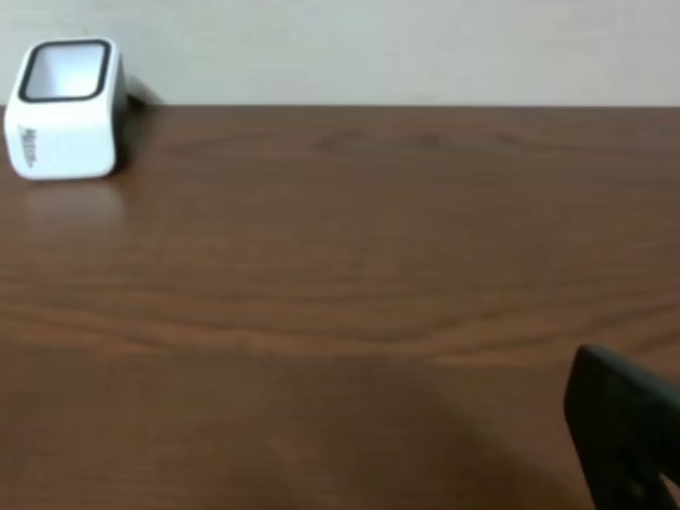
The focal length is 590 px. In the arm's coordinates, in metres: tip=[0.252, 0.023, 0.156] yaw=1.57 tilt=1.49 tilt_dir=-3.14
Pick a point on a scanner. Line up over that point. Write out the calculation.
Scanner: pixel (64, 109)
Going straight down, the gripper lands: below the image
Error right in the image ≈ -0.162 m
Error up in the image ≈ 0.371 m
Image right, in the arm's axes = (cos(yaw), sin(yaw)) = (cos(1.57), sin(1.57)) = (0.001, 1.000)
Image up, in the arm's axes = (-sin(yaw), cos(yaw)) = (-1.000, 0.001)
Move = error right * image right + error up * image up = -0.162 * (0.001, 1.000) + 0.371 * (-1.000, 0.001) = (-0.371, -0.162) m
New position = tip + move = (0.252, 0.023) + (-0.371, -0.162) = (-0.119, -0.139) m
Length of the move = sqrt((-0.371)^2 + (-0.162)^2) = 0.405 m
Lined up to begin with (within 0.02 m)? 0.405 >= 0.02, so no
